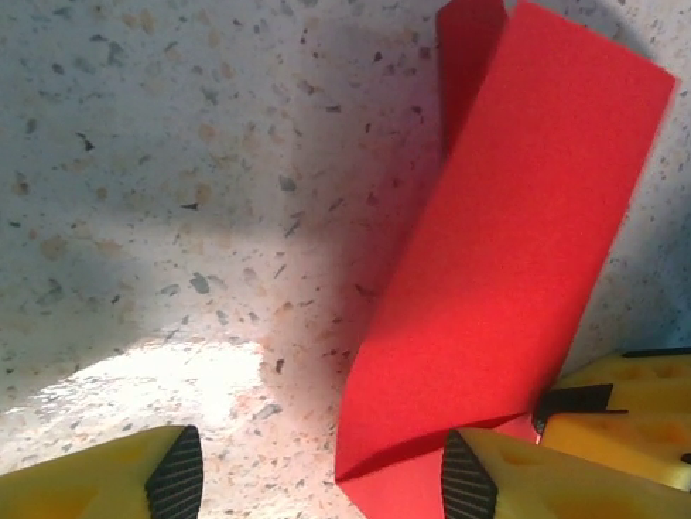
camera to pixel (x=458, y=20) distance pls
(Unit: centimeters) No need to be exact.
12 cm
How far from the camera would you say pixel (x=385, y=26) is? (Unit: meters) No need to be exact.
0.11 m
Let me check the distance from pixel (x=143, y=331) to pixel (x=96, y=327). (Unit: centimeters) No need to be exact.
1 cm
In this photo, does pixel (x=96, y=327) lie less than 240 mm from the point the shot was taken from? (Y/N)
Y
